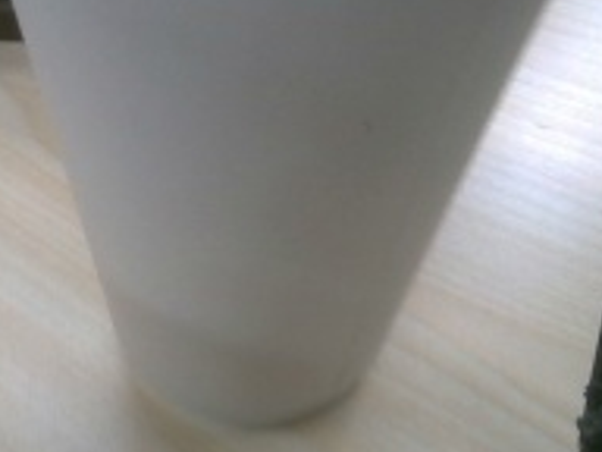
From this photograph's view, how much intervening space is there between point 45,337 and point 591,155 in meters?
0.168

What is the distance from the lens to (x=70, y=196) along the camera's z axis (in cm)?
18.8

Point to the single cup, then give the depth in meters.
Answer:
(277, 149), 0.085 meters

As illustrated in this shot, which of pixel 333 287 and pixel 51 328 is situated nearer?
pixel 333 287

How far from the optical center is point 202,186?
0.091 meters

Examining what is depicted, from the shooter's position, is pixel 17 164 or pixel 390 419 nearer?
pixel 390 419

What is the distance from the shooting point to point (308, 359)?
0.410 feet

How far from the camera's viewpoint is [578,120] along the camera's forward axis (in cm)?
23.5

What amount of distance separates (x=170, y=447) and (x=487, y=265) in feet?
0.307

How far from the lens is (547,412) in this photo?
15.0cm

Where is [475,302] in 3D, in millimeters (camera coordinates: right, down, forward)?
(41, 19, 171)

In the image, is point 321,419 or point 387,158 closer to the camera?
point 387,158

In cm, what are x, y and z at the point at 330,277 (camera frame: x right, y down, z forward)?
(0.4, 0.8, 10.7)

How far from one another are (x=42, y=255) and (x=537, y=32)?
0.207m

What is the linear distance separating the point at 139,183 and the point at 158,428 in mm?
65

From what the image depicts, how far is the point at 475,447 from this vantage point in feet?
0.465

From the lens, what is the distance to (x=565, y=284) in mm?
179

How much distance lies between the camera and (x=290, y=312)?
0.366 ft
